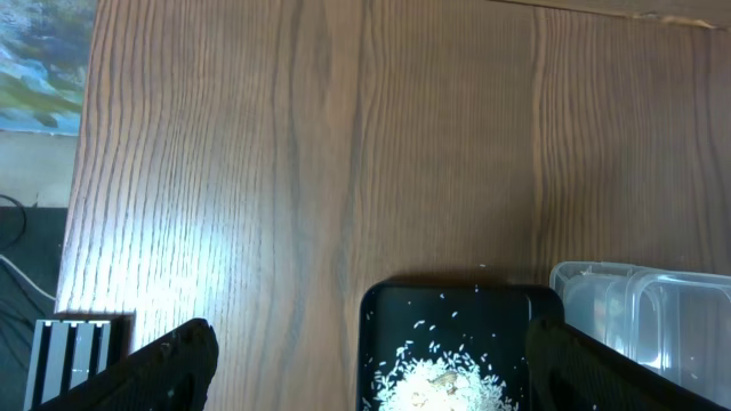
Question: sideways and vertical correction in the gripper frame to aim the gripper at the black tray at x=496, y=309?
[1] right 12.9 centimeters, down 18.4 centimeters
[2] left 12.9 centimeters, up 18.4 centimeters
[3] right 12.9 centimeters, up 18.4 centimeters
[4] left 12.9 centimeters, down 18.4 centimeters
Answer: 1

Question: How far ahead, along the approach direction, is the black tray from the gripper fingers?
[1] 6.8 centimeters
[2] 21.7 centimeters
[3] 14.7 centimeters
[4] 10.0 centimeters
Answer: 2

